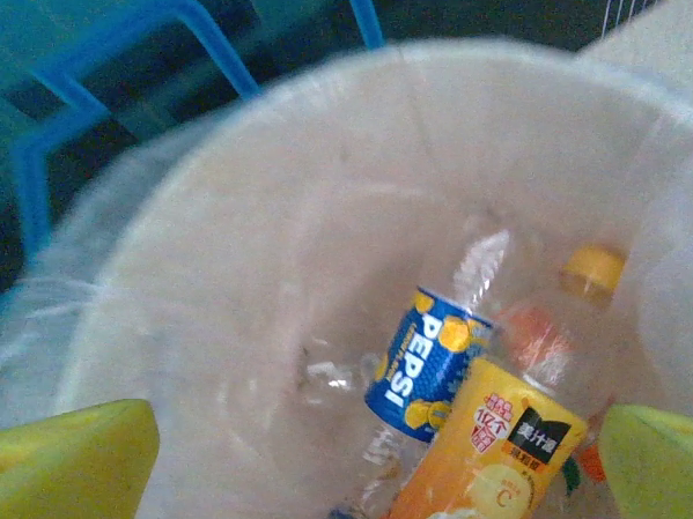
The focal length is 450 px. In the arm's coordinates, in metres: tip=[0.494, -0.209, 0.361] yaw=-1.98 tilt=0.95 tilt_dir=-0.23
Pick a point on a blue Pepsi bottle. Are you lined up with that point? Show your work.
Blue Pepsi bottle: pixel (422, 364)
Going straight down, the gripper lands at: (450, 457)
Gap right in the picture ≈ -0.013 m
Gap up in the picture ≈ 0.049 m
Picture right, in the arm's axes = (cos(yaw), sin(yaw)) = (cos(-1.98), sin(-1.98)) = (-0.398, -0.917)
Picture up, in the arm's axes = (-sin(yaw), cos(yaw)) = (0.917, -0.398)
Move = gap right × picture right + gap up × picture up = -0.013 × (-0.398, -0.917) + 0.049 × (0.917, -0.398) = (0.050, -0.008) m
Target = tip + move = (0.494, -0.209) + (0.050, -0.008) = (0.544, -0.217) m
Length of the move = √(0.050² + (-0.008)²) = 0.051 m
Lined up (within 0.02 m)? 0.051 ≥ 0.02, so no
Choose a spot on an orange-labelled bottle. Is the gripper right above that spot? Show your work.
Orange-labelled bottle: pixel (499, 457)
Going straight down, the gripper lands at: (450, 457)
Gap right in the picture ≈ 0.023 m
Gap up in the picture ≈ 0.000 m
Picture right, in the arm's axes = (cos(yaw), sin(yaw)) = (cos(-1.98), sin(-1.98)) = (-0.398, -0.917)
Picture up, in the arm's axes = (-sin(yaw), cos(yaw)) = (0.917, -0.398)
Move = gap right × picture right + gap up × picture up = 0.023 × (-0.398, -0.917) + 0.000 × (0.917, -0.398) = (-0.009, -0.021) m
Target = tip + move = (0.494, -0.209) + (-0.009, -0.021) = (0.485, -0.230) m
Length of the move = √((-0.009)² + (-0.021)²) = 0.023 m
Lined up (within 0.02 m)? 0.023 ≥ 0.02, so no
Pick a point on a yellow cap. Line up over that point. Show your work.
Yellow cap: pixel (596, 264)
Going straight down, the gripper lands at: (450, 457)
Gap right in the picture ≈ 0.080 m
Gap up in the picture ≈ 0.087 m
Picture right, in the arm's axes = (cos(yaw), sin(yaw)) = (cos(-1.98), sin(-1.98)) = (-0.398, -0.917)
Picture up, in the arm's axes = (-sin(yaw), cos(yaw)) = (0.917, -0.398)
Move = gap right × picture right + gap up × picture up = 0.080 × (-0.398, -0.917) + 0.087 × (0.917, -0.398) = (0.048, -0.108) m
Target = tip + move = (0.494, -0.209) + (0.048, -0.108) = (0.542, -0.317) m
Length of the move = √(0.048² + (-0.108)²) = 0.118 m
Lined up already (within 0.02 m)? 0.118 ≥ 0.02, so no
